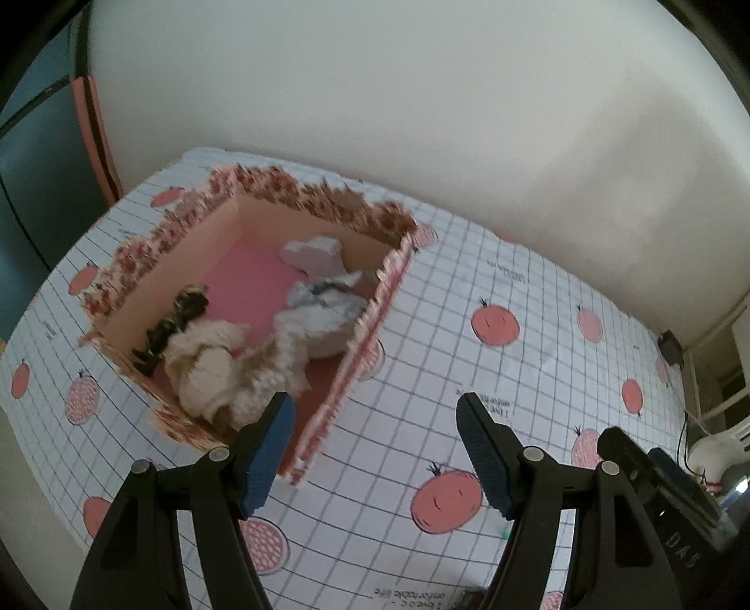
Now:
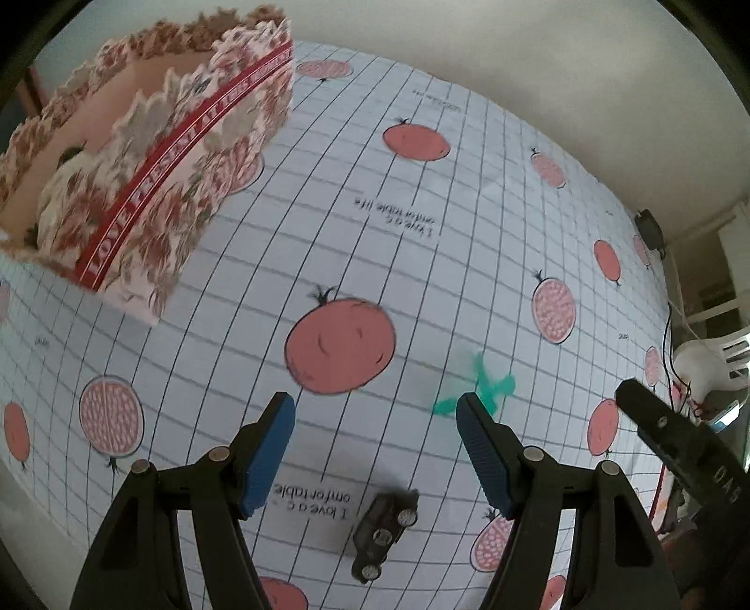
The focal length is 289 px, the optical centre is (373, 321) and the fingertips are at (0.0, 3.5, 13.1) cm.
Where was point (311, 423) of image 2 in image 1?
[426, 552]
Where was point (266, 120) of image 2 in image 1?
[387, 313]
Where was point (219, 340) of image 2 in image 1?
[361, 500]
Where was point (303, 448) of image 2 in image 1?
[418, 567]
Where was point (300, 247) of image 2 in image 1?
[420, 432]
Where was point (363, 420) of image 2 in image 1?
[459, 547]
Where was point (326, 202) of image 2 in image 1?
[437, 393]
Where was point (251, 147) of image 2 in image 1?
[373, 337]
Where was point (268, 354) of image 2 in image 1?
[399, 510]
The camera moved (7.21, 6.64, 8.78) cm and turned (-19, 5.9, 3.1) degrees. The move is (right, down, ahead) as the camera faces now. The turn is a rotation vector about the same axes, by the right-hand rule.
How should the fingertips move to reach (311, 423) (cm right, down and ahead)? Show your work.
Same point in image 1: (426, 552)
Lens distortion: too large to triangulate
Depth by eye ≈ 17.2 cm
Right of the camera ≈ -3.9 cm
Down from the camera ≈ 6.4 cm
Offset = (right, down, depth) - fingertips = (-3.9, 6.4, 17.2) - (0.0, 3.5, 13.1) = (-3.9, 2.9, 4.1) cm
Is that point where the fingertips would close? no
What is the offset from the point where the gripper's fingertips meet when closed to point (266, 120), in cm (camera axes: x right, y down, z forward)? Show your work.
Same point in image 1: (387, 313)
Lens distortion: too large to triangulate
Depth by eye ≈ 19.0 cm
Right of the camera ≈ -9.2 cm
Down from the camera ≈ -17.1 cm
Offset = (right, down, depth) - fingertips = (-9.2, -17.1, 19.0) - (0.0, 3.5, 13.1) = (-9.2, -20.6, 5.9) cm
Is that point where the fingertips would close? no
